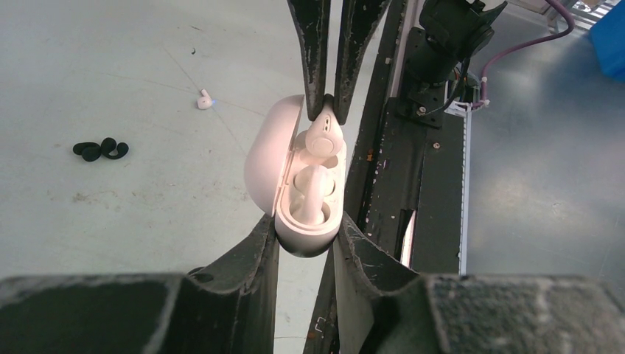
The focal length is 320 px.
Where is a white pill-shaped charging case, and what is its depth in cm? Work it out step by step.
Location: (278, 156)
Edges: (244, 172), (343, 178)
Size in pixels = √((343 - 244)² + (178 - 172)²) = 99 px
Physical size ≈ 3.9 cm
Distance = focal length · physical size / size in pixels = 320 · 3.9 / 99 = 12.6 cm
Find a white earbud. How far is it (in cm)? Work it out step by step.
Location: (324, 134)
Edges: (314, 121), (343, 136)
Size in pixels = √((343 - 314)² + (136 - 121)²) = 33 px
Physical size ≈ 1.3 cm
Distance = focal length · physical size / size in pixels = 320 · 1.3 / 33 = 12.6 cm
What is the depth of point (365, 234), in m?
0.36
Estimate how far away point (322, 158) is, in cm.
13.4
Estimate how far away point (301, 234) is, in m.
0.11
